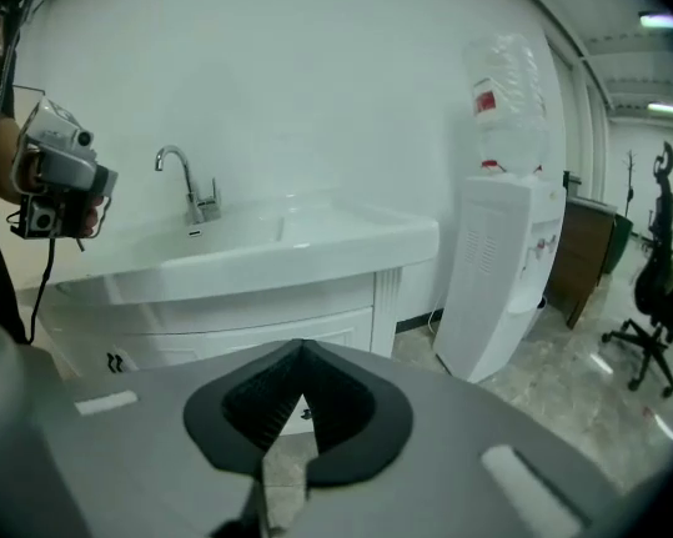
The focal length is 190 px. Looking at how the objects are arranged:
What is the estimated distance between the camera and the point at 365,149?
63.3 cm

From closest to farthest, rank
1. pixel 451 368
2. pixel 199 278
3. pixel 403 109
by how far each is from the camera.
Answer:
pixel 199 278 → pixel 403 109 → pixel 451 368

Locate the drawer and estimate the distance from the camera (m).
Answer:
(239, 333), 0.287 m

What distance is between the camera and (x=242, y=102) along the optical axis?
0.455 m

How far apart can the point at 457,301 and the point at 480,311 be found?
0.398ft

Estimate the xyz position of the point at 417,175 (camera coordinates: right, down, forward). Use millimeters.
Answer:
(353, -385, 724)

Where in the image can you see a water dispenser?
[506,270]

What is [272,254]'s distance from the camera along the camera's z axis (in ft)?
0.659

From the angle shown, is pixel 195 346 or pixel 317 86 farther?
pixel 317 86

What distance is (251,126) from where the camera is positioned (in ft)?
1.646

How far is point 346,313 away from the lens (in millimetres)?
322

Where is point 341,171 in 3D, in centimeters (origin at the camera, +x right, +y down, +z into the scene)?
(2.6, -36.0, 64.9)

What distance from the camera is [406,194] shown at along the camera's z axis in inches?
29.48

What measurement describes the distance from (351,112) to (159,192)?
800 millimetres

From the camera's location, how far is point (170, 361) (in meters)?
0.277

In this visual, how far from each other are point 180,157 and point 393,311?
72.3 centimetres

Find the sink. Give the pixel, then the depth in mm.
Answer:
[289,244], 205 mm

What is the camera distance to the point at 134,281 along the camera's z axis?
16.6 cm

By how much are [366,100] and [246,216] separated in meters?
0.625

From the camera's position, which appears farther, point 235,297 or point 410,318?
point 410,318
